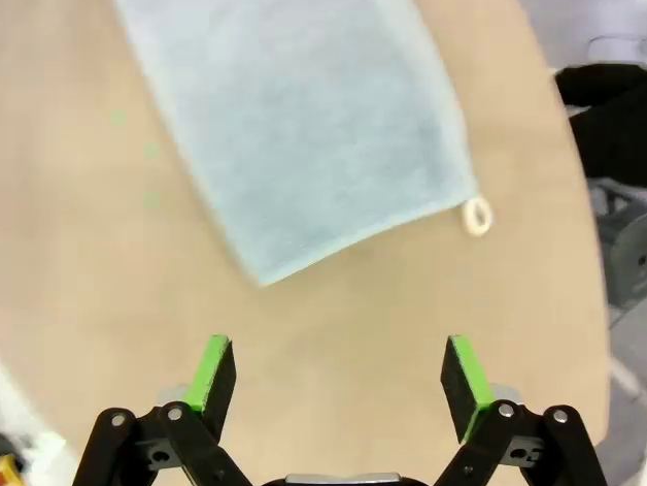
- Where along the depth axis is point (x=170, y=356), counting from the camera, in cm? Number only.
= 28.1
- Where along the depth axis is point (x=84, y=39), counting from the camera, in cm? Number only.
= 21.1
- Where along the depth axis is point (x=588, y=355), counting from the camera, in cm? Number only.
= 29.5
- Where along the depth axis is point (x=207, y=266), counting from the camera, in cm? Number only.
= 26.2
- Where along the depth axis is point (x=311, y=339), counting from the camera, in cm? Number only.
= 27.9
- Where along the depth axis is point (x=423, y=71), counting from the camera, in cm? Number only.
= 23.0
